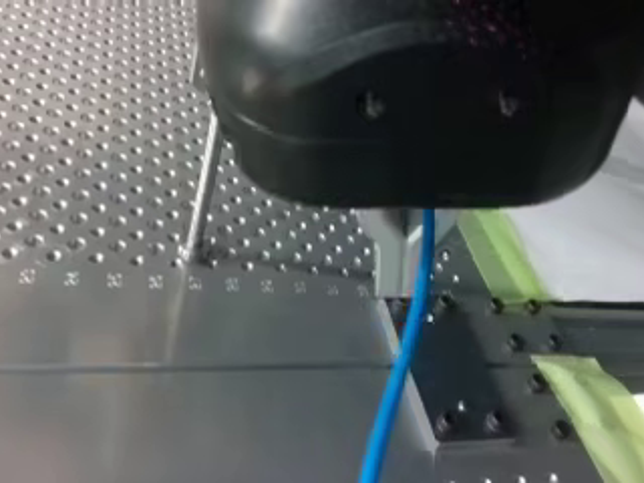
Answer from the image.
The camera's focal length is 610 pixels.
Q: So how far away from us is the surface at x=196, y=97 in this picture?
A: It's roughly 474 mm from the lens.
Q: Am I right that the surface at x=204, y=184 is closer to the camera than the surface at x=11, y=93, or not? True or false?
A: True
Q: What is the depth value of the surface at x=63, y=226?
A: 338 mm.
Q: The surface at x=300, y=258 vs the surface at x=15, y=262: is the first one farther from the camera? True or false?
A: True
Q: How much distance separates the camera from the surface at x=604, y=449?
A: Roughly 323 mm.
